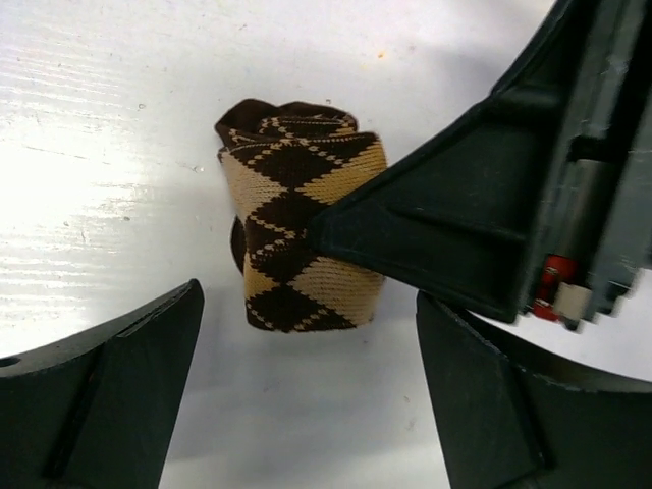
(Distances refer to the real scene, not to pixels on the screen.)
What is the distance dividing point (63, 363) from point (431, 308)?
0.101 metres

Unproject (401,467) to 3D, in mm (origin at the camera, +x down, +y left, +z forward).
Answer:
(123, -43, 221)

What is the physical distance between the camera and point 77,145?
0.532 feet

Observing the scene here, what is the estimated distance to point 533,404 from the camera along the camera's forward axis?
0.066 metres

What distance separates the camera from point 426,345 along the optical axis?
135mm

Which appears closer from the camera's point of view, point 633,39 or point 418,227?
point 633,39

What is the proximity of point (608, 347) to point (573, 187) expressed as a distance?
25.1 centimetres

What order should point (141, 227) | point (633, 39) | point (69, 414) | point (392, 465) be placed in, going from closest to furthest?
point (69, 414) → point (633, 39) → point (141, 227) → point (392, 465)

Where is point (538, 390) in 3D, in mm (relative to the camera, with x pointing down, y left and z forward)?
(24, -35, 65)

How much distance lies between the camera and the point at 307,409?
0.655 feet

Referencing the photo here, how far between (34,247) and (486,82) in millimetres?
258

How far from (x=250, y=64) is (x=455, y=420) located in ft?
0.571

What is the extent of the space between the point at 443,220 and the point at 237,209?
9.9 centimetres

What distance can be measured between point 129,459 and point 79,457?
0.072 ft

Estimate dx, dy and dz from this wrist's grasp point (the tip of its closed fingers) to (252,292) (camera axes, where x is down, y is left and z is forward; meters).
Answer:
(0.001, 0.023, 0.013)

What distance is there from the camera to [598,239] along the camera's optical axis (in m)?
0.102

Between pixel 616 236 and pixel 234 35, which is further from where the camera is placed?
pixel 234 35

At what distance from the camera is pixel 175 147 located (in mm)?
177

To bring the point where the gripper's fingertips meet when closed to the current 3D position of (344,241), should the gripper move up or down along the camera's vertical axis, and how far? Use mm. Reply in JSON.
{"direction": "up", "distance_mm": 20}

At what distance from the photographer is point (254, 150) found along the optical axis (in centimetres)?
15.7

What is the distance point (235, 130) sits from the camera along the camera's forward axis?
0.171 m

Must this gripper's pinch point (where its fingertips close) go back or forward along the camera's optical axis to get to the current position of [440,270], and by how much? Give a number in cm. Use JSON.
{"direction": "back", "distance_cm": 1.9}

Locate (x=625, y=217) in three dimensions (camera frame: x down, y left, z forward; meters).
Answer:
(-0.007, -0.074, 0.097)

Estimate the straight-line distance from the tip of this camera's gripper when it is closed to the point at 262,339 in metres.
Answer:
0.055

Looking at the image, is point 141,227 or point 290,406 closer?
point 141,227

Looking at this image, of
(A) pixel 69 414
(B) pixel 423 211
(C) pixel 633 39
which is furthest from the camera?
(B) pixel 423 211

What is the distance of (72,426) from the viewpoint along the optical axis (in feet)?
0.243
